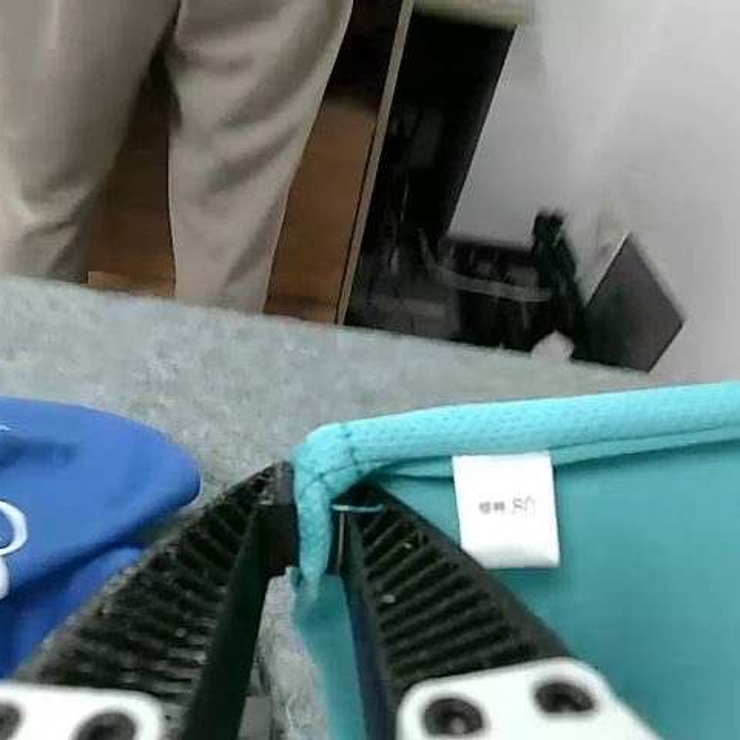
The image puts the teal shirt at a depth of 14.3 centimeters.
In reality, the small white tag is 1.8 centimeters wide.
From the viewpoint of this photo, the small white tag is 12.9 centimeters away.
